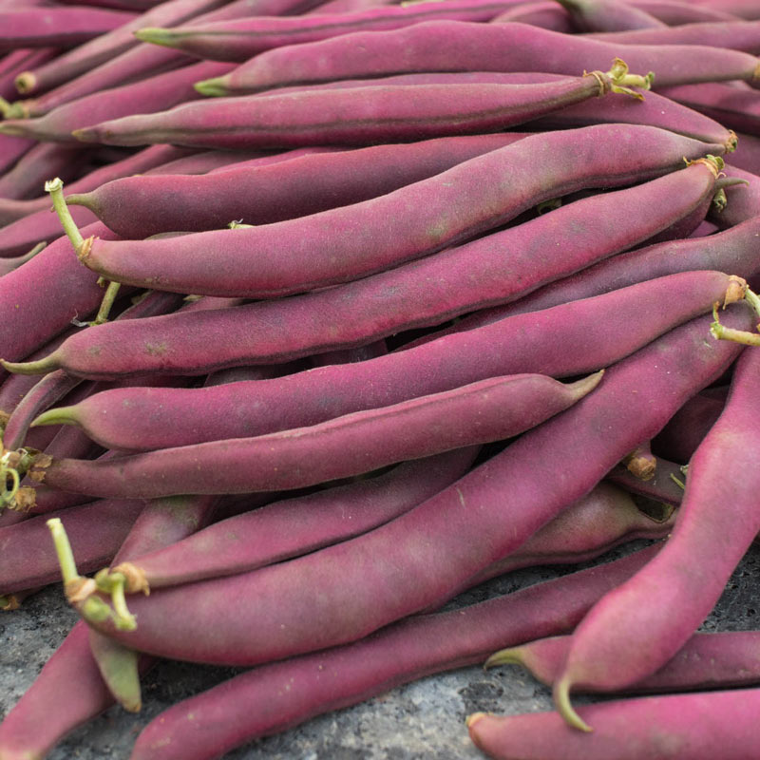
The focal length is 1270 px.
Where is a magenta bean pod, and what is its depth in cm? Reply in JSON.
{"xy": [411, 367], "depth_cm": 23.6}
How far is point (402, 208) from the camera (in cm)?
24.6
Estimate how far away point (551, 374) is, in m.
0.238
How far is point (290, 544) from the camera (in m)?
0.225
